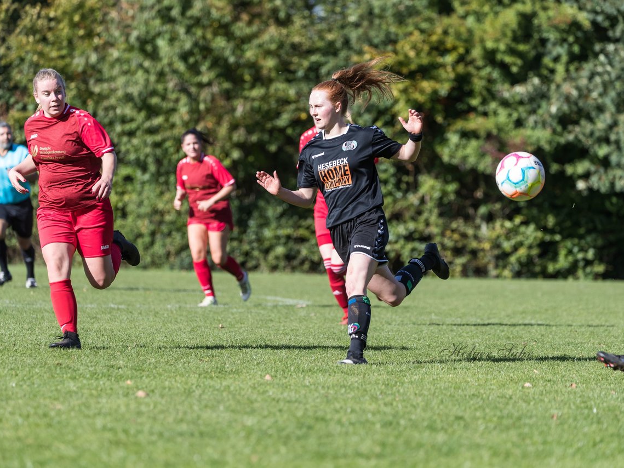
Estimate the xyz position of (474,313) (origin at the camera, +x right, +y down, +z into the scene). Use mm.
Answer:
(1956, 958, 21111)

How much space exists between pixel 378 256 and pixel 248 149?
28.5 metres

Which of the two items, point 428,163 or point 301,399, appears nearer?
point 301,399

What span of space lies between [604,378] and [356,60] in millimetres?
27637

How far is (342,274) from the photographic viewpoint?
58.1 feet

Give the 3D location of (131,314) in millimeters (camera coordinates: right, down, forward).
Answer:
(-1878, 839, 18233)

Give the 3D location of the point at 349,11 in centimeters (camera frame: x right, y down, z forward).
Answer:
(84, -502, 3969)

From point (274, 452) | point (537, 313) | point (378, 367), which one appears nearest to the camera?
point (274, 452)

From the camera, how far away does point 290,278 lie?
118 ft

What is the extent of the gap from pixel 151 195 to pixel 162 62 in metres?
3.77

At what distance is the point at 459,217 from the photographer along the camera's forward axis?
3991 centimetres

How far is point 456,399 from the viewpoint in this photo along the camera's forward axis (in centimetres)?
932

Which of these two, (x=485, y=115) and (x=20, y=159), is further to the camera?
(x=485, y=115)

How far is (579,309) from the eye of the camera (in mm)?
22721

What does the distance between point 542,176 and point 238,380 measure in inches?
210

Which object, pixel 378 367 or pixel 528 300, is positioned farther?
pixel 528 300

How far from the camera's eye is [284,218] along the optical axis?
134ft

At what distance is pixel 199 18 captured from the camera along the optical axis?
39.1m

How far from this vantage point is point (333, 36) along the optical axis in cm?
3928

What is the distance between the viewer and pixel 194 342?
13.9 metres

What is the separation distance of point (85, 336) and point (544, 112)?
23308 mm

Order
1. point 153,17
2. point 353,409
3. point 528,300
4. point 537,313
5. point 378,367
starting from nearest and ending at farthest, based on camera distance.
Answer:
point 353,409 → point 378,367 → point 537,313 → point 528,300 → point 153,17

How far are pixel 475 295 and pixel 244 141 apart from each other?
1261cm
